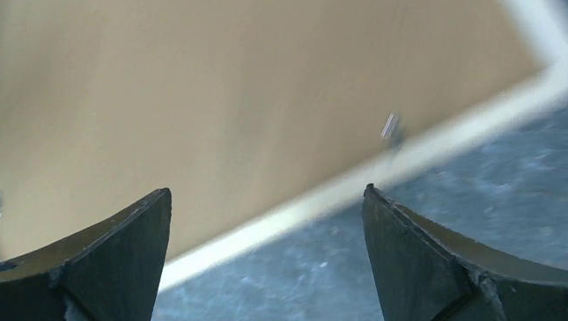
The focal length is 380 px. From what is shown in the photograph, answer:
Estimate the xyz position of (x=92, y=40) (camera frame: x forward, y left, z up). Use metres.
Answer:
(0.289, 0.150, 0.094)

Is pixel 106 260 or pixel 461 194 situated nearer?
pixel 106 260

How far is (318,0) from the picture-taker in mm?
250

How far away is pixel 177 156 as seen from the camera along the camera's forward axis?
0.275 m

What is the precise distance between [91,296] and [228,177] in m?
0.186

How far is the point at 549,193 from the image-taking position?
0.225m

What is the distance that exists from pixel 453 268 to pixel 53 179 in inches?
12.32

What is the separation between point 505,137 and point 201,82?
7.86 inches

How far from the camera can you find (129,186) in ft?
0.932

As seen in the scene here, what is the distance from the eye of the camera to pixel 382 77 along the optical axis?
24.3 cm

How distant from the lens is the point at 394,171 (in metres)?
0.243

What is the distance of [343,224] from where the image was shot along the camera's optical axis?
250mm

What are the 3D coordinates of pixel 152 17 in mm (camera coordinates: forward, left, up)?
(277, 98, 107)

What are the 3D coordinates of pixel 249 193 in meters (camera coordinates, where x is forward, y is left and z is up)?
(0.264, 0.024, -0.022)

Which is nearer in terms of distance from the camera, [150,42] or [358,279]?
[358,279]

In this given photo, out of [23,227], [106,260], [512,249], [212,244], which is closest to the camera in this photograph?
[106,260]

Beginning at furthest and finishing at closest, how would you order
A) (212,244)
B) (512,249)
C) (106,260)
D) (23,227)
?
(23,227) → (212,244) → (512,249) → (106,260)

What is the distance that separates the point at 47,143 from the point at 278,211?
0.199 metres

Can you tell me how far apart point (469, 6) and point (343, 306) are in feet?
0.668

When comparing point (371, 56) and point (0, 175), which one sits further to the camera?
point (0, 175)

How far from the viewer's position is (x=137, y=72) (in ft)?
0.921

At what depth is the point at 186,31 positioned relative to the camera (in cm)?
27.2

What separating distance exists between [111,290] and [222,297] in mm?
190
